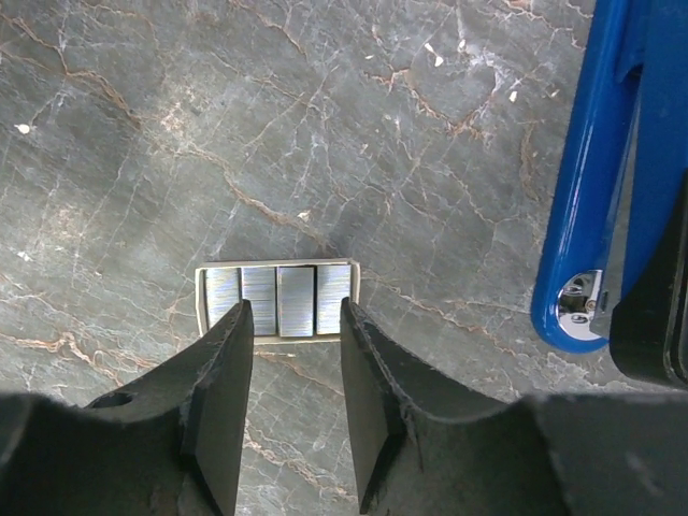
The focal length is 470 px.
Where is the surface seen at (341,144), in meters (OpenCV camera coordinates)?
(-0.001, -0.042, 0.173)

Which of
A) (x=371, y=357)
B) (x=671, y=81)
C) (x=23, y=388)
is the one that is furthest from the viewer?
(x=23, y=388)

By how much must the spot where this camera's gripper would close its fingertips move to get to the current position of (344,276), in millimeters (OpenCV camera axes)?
(16, -10, 20)

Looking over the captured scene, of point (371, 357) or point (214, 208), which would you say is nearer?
point (371, 357)

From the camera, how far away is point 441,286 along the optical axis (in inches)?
7.44

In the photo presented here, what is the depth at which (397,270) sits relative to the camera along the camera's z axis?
18.5 centimetres

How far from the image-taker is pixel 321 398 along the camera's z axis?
191mm

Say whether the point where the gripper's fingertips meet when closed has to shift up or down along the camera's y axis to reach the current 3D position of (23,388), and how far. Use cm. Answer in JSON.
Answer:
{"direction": "down", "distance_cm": 3.5}

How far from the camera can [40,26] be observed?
151 millimetres

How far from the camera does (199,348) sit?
3.92 inches

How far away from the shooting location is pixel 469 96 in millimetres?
177

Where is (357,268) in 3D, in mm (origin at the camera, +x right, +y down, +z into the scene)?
(5, 4, 175)

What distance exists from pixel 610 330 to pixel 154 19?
0.611 feet

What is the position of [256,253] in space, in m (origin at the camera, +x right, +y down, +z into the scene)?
(-0.034, -0.002, 0.176)

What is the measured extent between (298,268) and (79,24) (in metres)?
0.114

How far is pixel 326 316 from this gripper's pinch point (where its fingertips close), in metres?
0.025

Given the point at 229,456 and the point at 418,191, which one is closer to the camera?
the point at 229,456

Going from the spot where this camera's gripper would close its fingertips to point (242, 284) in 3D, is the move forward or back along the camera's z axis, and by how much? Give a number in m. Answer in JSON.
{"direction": "forward", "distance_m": 0.019}

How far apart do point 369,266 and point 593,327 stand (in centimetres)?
8.3

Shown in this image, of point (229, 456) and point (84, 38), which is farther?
point (84, 38)

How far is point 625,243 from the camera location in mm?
163

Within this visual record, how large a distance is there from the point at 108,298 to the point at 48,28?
98 millimetres

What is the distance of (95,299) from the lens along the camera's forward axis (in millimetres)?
170

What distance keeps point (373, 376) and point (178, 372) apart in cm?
3.7

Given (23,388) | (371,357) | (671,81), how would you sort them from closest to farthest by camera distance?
1. (371,357)
2. (671,81)
3. (23,388)

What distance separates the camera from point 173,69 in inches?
6.29

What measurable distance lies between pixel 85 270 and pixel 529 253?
0.173 meters
